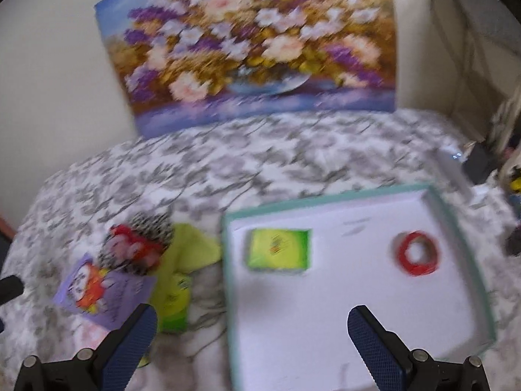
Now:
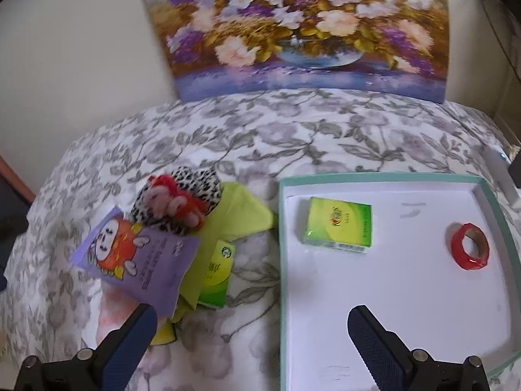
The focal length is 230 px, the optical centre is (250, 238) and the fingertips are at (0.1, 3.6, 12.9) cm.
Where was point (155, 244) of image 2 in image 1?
[120, 284]
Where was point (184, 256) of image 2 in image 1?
[145, 292]
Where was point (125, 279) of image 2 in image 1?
[99, 315]
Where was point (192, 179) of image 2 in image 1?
[147, 224]
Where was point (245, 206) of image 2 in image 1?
[194, 243]
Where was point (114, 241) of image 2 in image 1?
[87, 283]
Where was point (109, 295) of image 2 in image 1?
[88, 328]
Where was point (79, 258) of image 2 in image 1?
[60, 298]
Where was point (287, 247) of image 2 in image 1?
[233, 276]
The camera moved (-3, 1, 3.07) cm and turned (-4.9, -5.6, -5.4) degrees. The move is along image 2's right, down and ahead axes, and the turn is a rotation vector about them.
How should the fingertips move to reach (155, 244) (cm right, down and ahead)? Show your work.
In image 1: (120, 284)
Lens distortion: too large to triangulate
Estimated depth ≈ 15.1 cm
Right of the camera ≈ -6.6 cm
Down from the camera ≈ 0.4 cm
From the fingertips = (right, down, depth) - fingertips = (-6.6, 0.4, 15.1) - (0.1, 3.6, 12.9) = (-6.7, -3.2, 2.2) cm
Would closing now pinch that exact spot? no
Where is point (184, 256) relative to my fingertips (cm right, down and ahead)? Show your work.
In image 1: (145, 292)
Lens distortion: too large to triangulate
Estimated depth ≈ 15.5 cm
Right of the camera ≈ -4.6 cm
Down from the camera ≈ 1.3 cm
From the fingertips = (right, down, depth) - fingertips = (-4.6, 1.3, 15.5) - (0.1, 3.6, 12.9) = (-4.7, -2.3, 2.6) cm
Would closing now pinch that exact spot? no
